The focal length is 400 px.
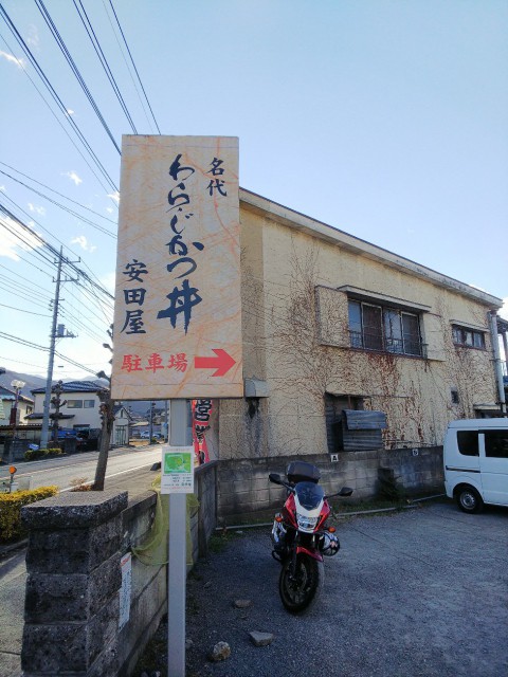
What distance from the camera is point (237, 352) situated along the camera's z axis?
11.3ft

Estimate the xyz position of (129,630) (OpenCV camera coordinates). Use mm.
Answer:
(-922, 2169, 2951)

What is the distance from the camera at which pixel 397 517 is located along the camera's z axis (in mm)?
8359

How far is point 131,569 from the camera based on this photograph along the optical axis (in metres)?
3.03

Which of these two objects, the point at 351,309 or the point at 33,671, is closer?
the point at 33,671

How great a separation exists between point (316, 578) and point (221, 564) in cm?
195

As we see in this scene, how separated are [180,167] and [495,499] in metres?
9.02

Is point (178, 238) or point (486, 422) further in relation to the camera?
point (486, 422)

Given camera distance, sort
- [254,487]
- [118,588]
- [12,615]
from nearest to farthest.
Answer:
[118,588] → [12,615] → [254,487]

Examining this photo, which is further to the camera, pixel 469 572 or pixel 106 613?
pixel 469 572

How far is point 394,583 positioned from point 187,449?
3.53 m

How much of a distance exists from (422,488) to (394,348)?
417 centimetres

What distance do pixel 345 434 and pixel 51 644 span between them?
848cm

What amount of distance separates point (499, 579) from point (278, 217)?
8.35 meters

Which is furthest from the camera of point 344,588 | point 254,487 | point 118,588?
point 254,487

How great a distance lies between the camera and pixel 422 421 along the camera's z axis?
12461 millimetres

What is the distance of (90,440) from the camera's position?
3462cm

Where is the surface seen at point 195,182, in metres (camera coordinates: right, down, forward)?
(-0.56, -1.50, 3.83)

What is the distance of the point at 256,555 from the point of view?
5973mm

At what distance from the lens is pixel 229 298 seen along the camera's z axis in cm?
357

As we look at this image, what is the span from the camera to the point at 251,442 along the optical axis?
8.73 metres

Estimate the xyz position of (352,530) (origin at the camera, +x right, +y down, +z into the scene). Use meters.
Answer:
(1.82, 3.54, 7.34)

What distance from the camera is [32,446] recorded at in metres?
28.5
